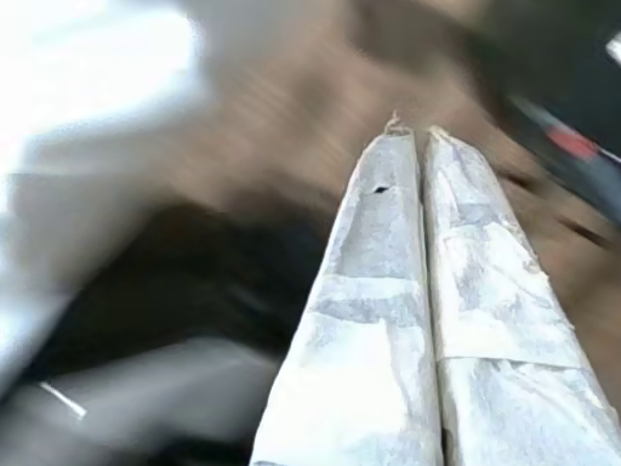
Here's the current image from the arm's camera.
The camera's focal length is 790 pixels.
- What's the camera's distance to the spot at pixel (358,4)? Report lengths in centimetres. Tell me briefly.
- 73.7 centimetres from the camera.
- What's the z-distance of the spot at pixel (283,248) from the camera? Report lengths in centimetres. Tell me briefly.
- 84.3 centimetres.
- I'd like the distance from the camera to the spot at pixel (135,142). Report lengths in centimetres. Tell me briefly.
- Maybe 76.1 centimetres.
- Judging from the image, how far is the spot at pixel (283,248) from the spot at pixel (398,67)? Report lengths in centimetres. Tell me briefly.
- approx 22.4 centimetres
- The spot at pixel (605,98) closer than 100 centimetres to the lens?
- Yes
- Need depth of the spot at pixel (398,67) from the camera. Report lengths in centimetres. Tell me briefly.
- Around 78.8 centimetres.
- How far into the scene is the spot at pixel (201,244), counting from the camera? Report lengths in centimetres. Tell me briefly.
- Around 82.9 centimetres.
- Now find how far the spot at pixel (605,98) is from the spot at pixel (358,4). Report lengths in centimetres. Tell me briefly.
- approx 24.6 centimetres
